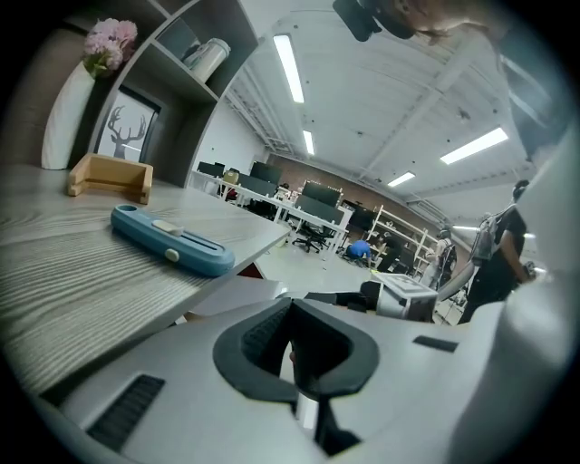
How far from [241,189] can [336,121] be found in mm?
2497

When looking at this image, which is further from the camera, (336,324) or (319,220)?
(319,220)

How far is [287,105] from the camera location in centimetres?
241.7

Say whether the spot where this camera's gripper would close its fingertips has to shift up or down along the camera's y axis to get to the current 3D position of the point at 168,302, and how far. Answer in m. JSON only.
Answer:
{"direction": "up", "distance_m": 0.019}

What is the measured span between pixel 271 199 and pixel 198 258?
7.561 ft

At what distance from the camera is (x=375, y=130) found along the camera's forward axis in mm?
2106

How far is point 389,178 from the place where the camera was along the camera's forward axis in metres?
3.641

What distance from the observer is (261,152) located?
4656 mm

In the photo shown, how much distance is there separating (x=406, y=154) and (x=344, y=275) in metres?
2.965

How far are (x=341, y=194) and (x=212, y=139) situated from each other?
3.315 metres

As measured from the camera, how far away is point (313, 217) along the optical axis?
7.135ft

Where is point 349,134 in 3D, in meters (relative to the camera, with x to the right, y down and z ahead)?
(1.419, -2.261, 2.653)

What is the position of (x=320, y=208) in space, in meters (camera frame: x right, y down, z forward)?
(0.519, -0.365, 2.178)

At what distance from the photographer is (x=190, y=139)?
30.1 cm

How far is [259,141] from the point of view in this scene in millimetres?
4317

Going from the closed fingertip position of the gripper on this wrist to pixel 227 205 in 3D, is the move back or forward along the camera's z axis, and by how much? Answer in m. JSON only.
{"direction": "forward", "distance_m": 0.223}

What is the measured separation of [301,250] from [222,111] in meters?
3.894

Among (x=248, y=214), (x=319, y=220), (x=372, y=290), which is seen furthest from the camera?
(x=319, y=220)

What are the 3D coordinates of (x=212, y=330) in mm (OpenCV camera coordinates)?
(-37, 49, 54)

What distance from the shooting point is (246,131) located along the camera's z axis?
359.6cm

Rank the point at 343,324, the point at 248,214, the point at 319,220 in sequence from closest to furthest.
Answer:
the point at 343,324
the point at 248,214
the point at 319,220

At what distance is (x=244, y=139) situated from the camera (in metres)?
3.686

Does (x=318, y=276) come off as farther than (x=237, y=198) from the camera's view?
No

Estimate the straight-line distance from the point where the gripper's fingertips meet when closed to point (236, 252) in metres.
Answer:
0.066

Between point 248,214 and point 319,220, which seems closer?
point 248,214

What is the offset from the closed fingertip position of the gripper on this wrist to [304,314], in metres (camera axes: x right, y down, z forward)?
(0.003, 0.004, -0.025)

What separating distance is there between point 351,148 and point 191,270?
13.765ft
